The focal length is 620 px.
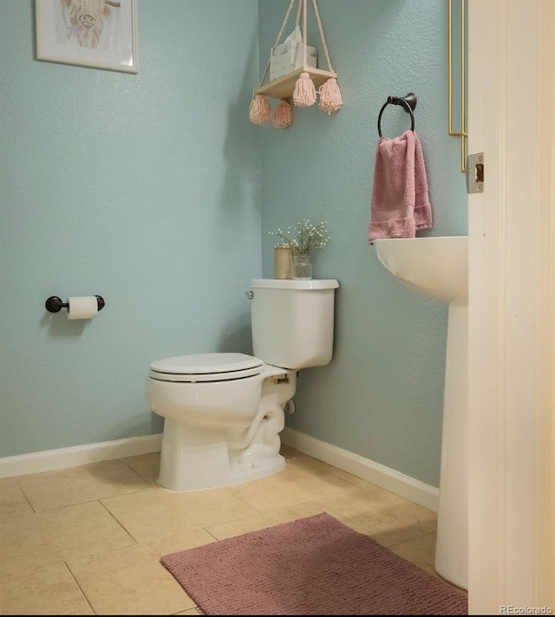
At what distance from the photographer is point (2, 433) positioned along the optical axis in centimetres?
242

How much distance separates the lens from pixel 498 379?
3.74 ft

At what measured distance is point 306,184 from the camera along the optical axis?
8.59ft

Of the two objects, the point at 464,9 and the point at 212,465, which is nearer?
the point at 464,9

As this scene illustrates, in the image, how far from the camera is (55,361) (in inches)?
99.1

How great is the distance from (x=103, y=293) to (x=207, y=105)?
977mm

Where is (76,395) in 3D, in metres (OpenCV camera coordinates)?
(-0.84, 0.36, 2.56)

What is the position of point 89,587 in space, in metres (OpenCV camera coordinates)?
(-0.47, 0.69, 1.53)

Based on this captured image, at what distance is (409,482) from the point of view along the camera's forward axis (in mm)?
2139

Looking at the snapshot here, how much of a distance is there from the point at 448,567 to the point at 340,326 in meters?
1.09

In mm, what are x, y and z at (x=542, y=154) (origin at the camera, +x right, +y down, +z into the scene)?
(468, -272, 1088)

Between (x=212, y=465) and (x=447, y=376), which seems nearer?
(x=447, y=376)

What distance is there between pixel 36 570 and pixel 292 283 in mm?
1281

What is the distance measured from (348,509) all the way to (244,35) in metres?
2.14

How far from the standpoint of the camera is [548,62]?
3.55 feet

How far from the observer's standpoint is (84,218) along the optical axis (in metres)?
2.54

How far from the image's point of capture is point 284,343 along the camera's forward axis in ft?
7.97

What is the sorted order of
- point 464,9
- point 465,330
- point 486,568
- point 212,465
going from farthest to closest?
1. point 212,465
2. point 464,9
3. point 465,330
4. point 486,568

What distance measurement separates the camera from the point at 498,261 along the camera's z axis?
44.4 inches

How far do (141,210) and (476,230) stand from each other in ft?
5.93

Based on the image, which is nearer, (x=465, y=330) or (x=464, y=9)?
(x=465, y=330)

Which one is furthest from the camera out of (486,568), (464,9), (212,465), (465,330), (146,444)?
(146,444)

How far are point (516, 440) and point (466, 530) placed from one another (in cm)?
53
